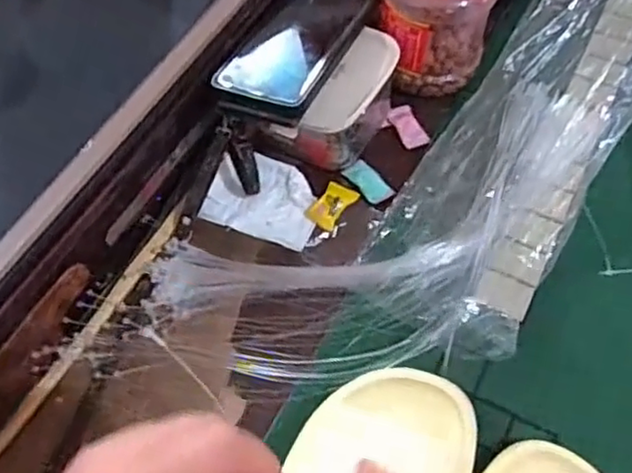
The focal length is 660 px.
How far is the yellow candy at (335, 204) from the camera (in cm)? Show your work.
Opposite edges: (347, 187), (316, 225)
Physical span ≈ 3.9 cm
Span in pixels = √((347 - 316)² + (225 - 187)²) = 49 px
Distance = focal length · physical span / span in pixels = 660 · 3.9 / 49 = 52.5 cm
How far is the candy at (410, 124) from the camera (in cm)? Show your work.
Opposite edges: (395, 107), (419, 147)
Physical span ≈ 4.0 cm
Span in pixels = √((419 - 395)² + (147 - 107)²) = 47 px
Distance = focal length · physical span / span in pixels = 660 · 4.0 / 47 = 56.2 cm
